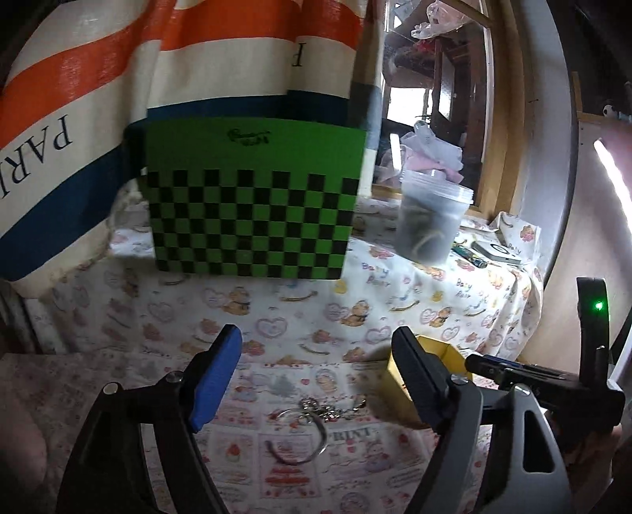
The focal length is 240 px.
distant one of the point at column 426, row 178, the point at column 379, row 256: point at column 379, row 256
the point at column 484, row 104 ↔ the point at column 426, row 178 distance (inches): 15
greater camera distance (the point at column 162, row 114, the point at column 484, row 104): point at column 484, row 104
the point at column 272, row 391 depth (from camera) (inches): 10
